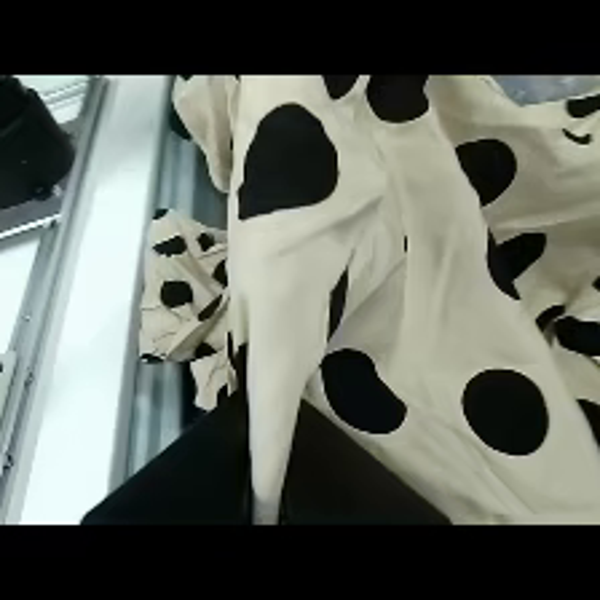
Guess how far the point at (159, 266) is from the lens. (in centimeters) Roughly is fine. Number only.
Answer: 44
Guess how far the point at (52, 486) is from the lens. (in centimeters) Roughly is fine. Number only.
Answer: 40
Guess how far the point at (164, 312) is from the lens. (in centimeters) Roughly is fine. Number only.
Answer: 42
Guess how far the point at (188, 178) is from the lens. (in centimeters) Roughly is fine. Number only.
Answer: 57
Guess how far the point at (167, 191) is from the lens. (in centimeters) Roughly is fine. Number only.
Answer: 57
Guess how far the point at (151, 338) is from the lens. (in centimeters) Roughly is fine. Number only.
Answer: 42
